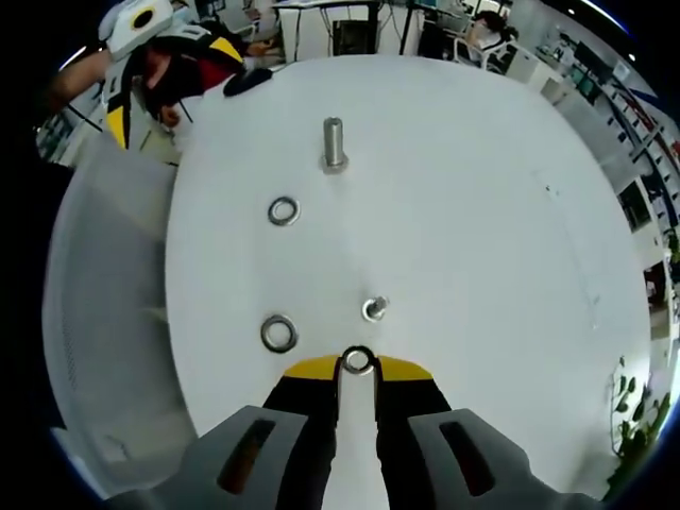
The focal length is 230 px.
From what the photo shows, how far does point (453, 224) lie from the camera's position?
0.229 metres

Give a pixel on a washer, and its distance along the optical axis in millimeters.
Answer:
[358,360], 121 millimeters

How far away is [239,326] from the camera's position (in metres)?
0.189

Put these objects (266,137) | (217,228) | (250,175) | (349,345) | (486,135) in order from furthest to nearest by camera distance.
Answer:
(486,135), (266,137), (250,175), (217,228), (349,345)

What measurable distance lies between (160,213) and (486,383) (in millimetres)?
448

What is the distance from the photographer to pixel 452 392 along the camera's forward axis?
17.3 cm

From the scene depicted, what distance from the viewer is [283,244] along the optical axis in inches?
8.53

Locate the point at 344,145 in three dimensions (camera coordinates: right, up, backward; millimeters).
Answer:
(-3, 148, -263)

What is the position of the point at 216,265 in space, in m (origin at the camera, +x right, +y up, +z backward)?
(-0.137, -0.005, -0.208)

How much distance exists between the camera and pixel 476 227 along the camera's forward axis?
0.753ft

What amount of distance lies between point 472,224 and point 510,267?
0.070 metres

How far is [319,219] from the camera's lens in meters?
0.227

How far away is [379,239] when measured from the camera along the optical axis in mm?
221

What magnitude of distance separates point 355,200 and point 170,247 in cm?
23.1

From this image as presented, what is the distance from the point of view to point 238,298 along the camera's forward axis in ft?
0.650

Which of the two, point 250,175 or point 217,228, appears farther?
point 250,175

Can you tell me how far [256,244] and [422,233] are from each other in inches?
6.71

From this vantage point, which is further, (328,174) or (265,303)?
(328,174)
